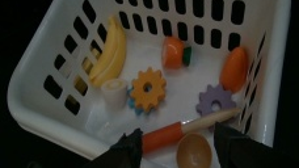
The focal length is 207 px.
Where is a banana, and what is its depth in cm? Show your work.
Position in the image: (109, 53)
Opposite edges: (103, 50), (125, 59)
Size in pixels = √((125 − 103)² + (59 − 50)²) = 24 px
Actual size ≈ 3.5 cm
Depth = focal length × actual size / size in pixels = 207 × 3.5 / 24 = 30.2 cm
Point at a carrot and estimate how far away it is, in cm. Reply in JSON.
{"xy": [172, 54], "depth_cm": 29.5}
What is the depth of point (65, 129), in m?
0.187
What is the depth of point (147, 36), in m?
0.331
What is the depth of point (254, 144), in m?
0.106
